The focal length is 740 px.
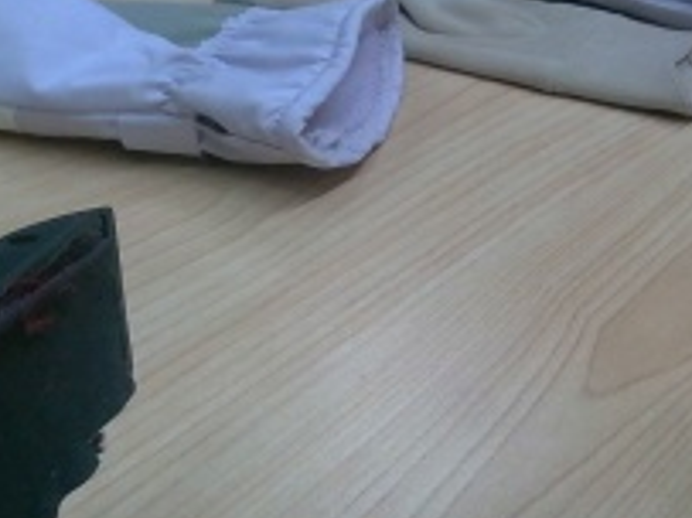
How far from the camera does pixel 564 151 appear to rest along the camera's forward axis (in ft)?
0.844

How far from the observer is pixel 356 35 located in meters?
0.240

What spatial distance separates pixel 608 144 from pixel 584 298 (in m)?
0.089

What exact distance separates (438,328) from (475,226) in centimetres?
4.7

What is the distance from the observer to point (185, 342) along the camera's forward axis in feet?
0.617

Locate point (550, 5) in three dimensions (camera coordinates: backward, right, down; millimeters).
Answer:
(-340, 98, -122)

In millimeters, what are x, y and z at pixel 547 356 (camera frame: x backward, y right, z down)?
(-180, 50, 24)

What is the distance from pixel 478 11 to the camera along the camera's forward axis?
0.329m

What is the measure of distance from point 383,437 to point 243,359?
4.1cm

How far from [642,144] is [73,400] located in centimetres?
23.3

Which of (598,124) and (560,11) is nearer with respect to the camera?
(598,124)

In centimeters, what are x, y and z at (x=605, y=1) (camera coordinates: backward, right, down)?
(-33.7, 12.4, -12.3)

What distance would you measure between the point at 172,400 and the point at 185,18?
0.193 meters

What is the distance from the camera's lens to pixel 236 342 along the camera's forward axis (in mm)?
187

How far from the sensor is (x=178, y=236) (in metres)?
0.224

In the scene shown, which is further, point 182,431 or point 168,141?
point 168,141

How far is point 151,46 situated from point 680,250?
0.602 feet

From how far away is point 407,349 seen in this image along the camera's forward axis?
18.3 cm

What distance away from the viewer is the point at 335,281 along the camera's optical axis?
20.5cm

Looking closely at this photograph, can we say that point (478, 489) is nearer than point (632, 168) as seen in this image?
Yes

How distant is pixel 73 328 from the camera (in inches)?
3.14

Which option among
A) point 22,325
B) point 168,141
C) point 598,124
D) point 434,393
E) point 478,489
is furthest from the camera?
point 598,124

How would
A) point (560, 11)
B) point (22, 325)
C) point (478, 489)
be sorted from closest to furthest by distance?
point (22, 325) → point (478, 489) → point (560, 11)
